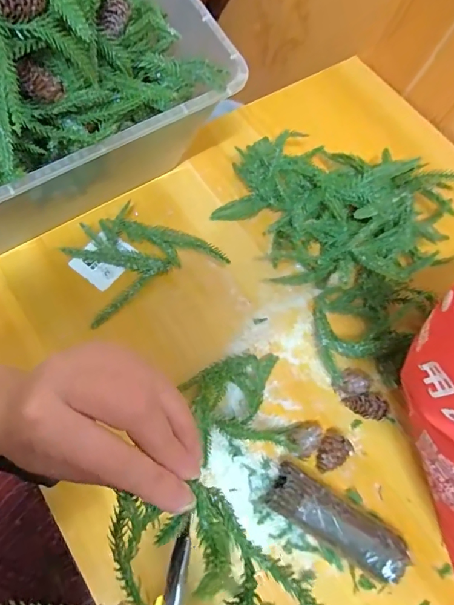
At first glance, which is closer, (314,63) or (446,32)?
(446,32)

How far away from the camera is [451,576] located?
384 millimetres

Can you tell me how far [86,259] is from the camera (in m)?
0.417

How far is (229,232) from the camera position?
0.471 metres

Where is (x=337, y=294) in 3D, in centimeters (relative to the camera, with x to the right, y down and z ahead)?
(10.2, -0.8, 45.6)

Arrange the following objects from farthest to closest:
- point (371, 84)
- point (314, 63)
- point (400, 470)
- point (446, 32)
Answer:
1. point (314, 63)
2. point (371, 84)
3. point (446, 32)
4. point (400, 470)

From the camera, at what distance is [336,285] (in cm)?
45.3

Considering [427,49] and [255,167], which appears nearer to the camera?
[255,167]

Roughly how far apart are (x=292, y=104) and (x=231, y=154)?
0.431 feet

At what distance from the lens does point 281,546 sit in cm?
35.8

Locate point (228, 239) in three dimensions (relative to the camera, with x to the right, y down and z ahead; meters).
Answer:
(-0.005, -0.067, 0.466)

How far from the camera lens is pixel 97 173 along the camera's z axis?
403 millimetres

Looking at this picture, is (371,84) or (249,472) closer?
(249,472)

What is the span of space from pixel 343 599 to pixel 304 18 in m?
0.717

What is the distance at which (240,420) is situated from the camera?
36.1cm

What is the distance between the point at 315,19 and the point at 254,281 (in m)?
0.457

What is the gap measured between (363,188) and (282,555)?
1.098 feet

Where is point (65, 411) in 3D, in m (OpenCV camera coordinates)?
(-0.068, 0.045, 0.166)

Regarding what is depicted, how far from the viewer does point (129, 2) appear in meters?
0.320

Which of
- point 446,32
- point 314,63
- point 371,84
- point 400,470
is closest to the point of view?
point 400,470

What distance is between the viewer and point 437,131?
644 millimetres

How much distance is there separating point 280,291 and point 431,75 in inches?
13.83

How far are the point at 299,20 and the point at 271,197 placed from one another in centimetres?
36.6
